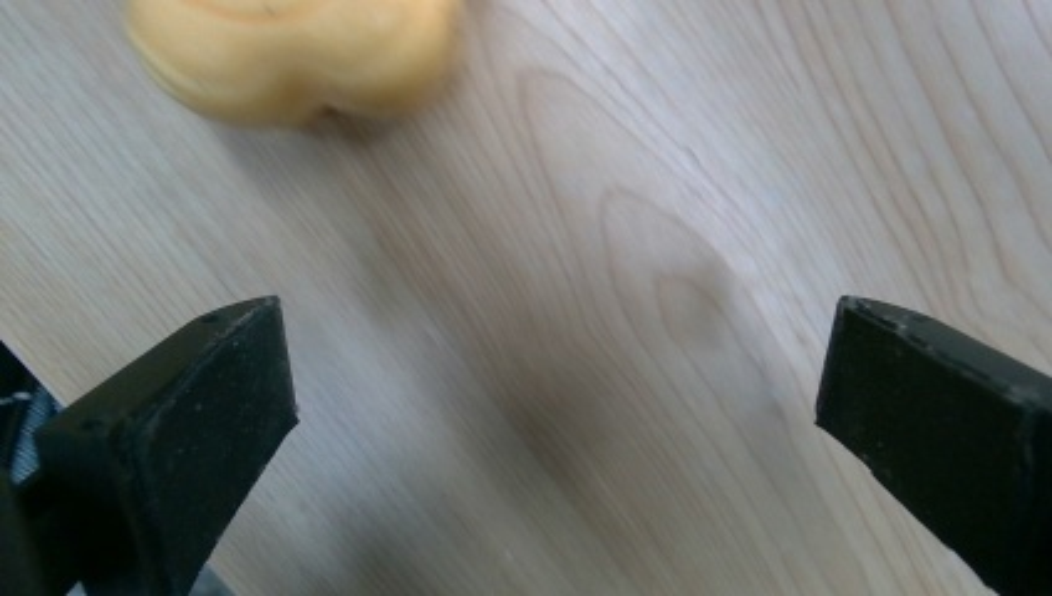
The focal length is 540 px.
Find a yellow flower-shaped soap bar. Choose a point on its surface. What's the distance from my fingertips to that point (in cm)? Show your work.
Where the fingertips would meet: at (567, 339), depth ≈ 11.2 cm
Yellow flower-shaped soap bar: at (261, 60), depth ≈ 7.8 cm
Ahead = object depth - fingertip depth = 7.8 - 11.2 = -3.4 cm
Right of the fingertips ≈ -4.7 cm
Down from the fingertips ≈ -4.3 cm
Straight-line distance = √(ahead² + right² + down²) = √((-3.4)² + (-4.7)² + (-4.3)²) = 7.2 cm
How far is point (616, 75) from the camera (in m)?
0.108
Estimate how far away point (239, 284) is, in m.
0.115
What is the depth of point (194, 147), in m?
0.110
